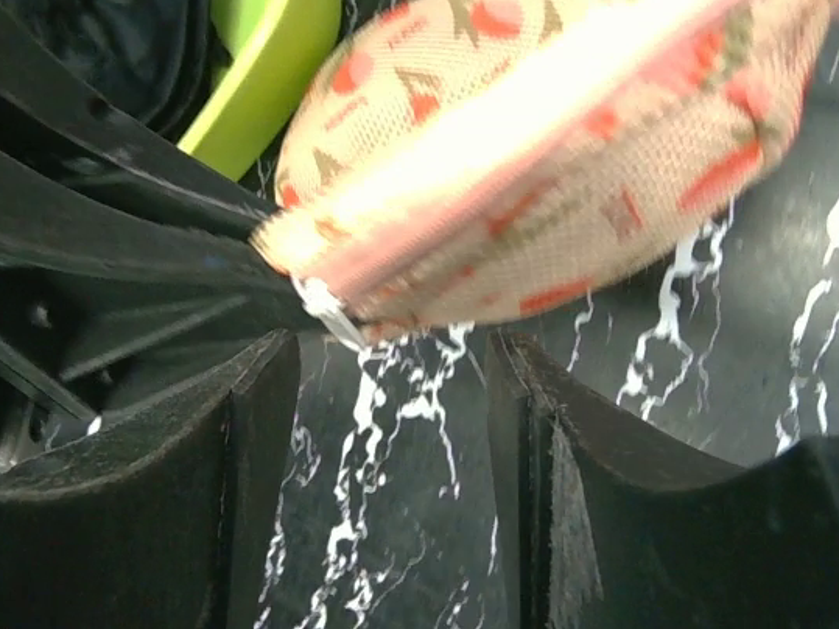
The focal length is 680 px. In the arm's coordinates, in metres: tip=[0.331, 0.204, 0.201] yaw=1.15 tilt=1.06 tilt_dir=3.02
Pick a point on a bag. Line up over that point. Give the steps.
Bag: pixel (544, 117)
Spot straight below the gripper: (586, 337)
Offset right in the picture ≈ 0.042 m, ignoring height (the point only appears left of the landing spot because of the viewpoint)
Offset up in the picture ≈ 0.038 m
Picture right, in the arm's axes = (cos(yaw), sin(yaw)) = (cos(1.15), sin(1.15)) = (0.408, 0.913)
Picture up, in the arm's axes = (-sin(yaw), cos(yaw)) = (-0.913, 0.408)
Move = offset right · picture right + offset up · picture up = 0.042 · (0.408, 0.913) + 0.038 · (-0.913, 0.408) = (-0.018, 0.054) m
New position = tip + move = (0.331, 0.204) + (-0.018, 0.054) = (0.313, 0.258) m
Length of the move = √((-0.018)² + 0.054²) = 0.057 m
Lined up already (within 0.02 m)? 0.057 ≥ 0.02, so no
